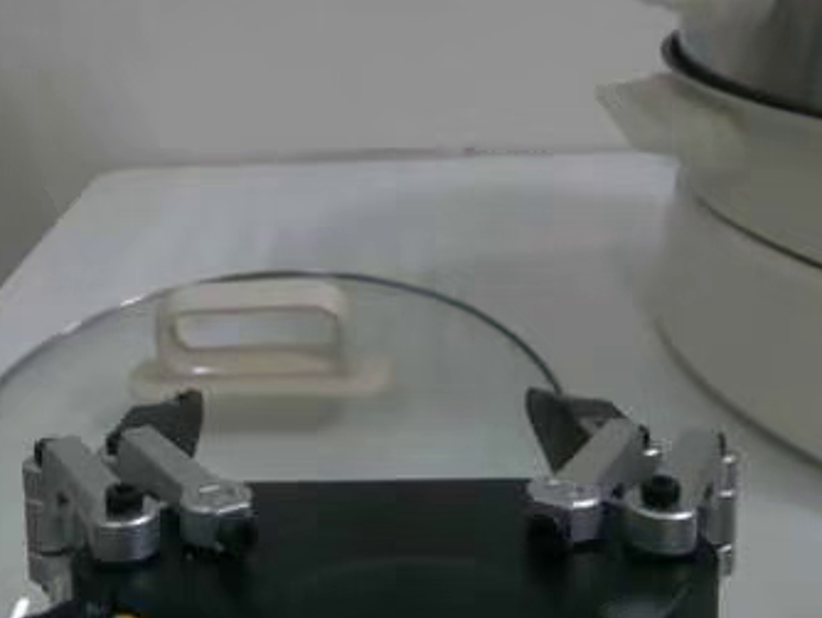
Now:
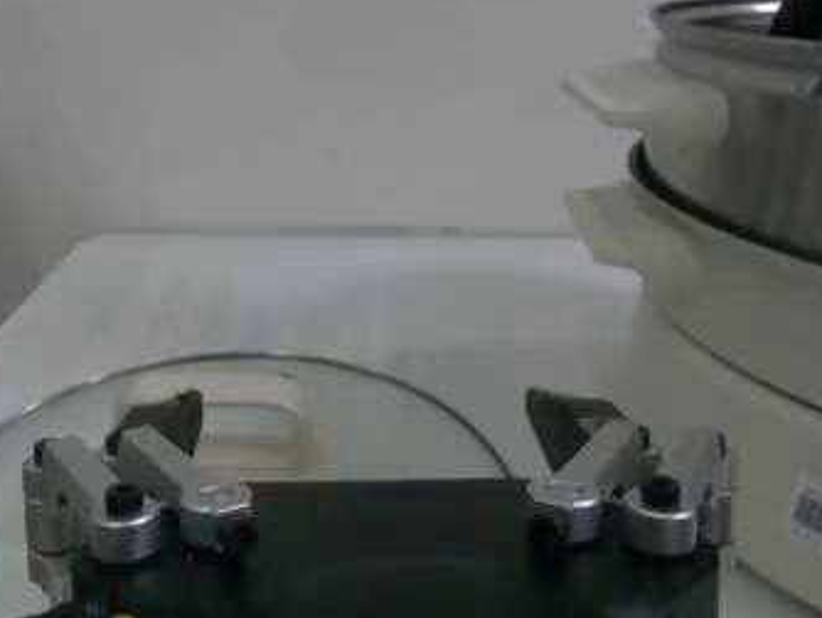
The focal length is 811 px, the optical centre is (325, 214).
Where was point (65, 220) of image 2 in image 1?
[80, 155]
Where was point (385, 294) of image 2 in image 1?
[408, 211]
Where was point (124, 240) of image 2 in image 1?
[141, 172]
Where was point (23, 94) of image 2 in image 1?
[30, 28]
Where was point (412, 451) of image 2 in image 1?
[448, 355]
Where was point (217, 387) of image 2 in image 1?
[254, 297]
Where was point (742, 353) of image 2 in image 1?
[786, 232]
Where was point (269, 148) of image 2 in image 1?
[283, 73]
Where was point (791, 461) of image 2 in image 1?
out of view
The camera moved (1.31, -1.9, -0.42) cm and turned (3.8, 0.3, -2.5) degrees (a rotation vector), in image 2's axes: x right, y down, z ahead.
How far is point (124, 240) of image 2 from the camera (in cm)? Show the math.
Same point in image 1: (141, 172)
Lens distortion: small
Without the rotation = (141, 172) rotated by (-3.8, -0.3, 2.5) degrees = (138, 218)
Shift in y = 218 - 240 = -22 px
Pixels from centre = 218 - 214 = 4 px
Depth = (focal length * move down - pixels from centre * move ahead) / shift = (811 * (-1.9) - 4 * (-0.42)) / (-22) = (-1540.9 - (-1.68)) / (-22) = -1539.22 / (-22) = 70.0 cm
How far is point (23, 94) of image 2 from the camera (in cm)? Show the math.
Same point in image 1: (30, 28)
Lens distortion: small
Without the rotation = (30, 28) rotated by (-3.8, -0.3, 2.5) degrees = (36, 71)
Shift in y = 71 - 94 = -23 px
Pixels from centre = 71 - 214 = -143 px
Depth = (focal length * move down - pixels from centre * move ahead) / shift = (811 * (-1.9) - (-143) * (-0.42)) / (-23) = (-1540.9 - 60.06) / (-23) = -1600.96 / (-23) = 69.6 cm
